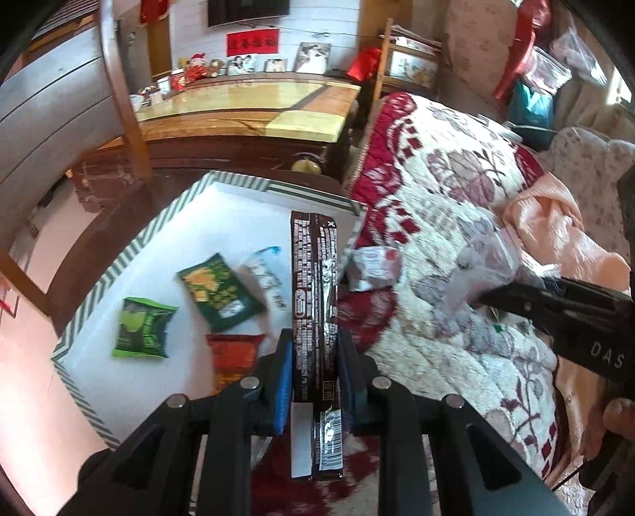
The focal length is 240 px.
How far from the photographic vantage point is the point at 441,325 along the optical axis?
21.4 cm

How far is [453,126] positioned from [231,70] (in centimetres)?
192.5

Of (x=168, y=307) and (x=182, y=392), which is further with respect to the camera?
(x=168, y=307)

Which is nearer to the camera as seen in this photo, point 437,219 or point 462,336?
point 462,336

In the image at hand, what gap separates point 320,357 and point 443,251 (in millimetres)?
257

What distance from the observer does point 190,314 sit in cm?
20.9

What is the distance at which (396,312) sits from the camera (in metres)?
0.228

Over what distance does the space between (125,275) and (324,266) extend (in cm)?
23.9

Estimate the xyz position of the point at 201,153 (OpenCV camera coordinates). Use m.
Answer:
(-0.318, -0.337, 0.576)

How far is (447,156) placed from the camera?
15.86 inches

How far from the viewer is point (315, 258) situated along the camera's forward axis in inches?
4.90

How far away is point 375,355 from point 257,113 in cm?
63.6

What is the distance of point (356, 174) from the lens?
42.2 cm

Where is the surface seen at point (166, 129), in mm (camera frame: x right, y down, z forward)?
(-424, -412, 513)

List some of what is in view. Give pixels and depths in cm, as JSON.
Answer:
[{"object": "bar", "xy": [315, 301], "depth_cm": 11.6}, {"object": "tray", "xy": [222, 187], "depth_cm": 31.4}]

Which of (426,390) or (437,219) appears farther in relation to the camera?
(437,219)

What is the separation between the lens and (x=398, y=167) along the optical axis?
42.9 cm

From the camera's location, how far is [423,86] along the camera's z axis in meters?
0.978
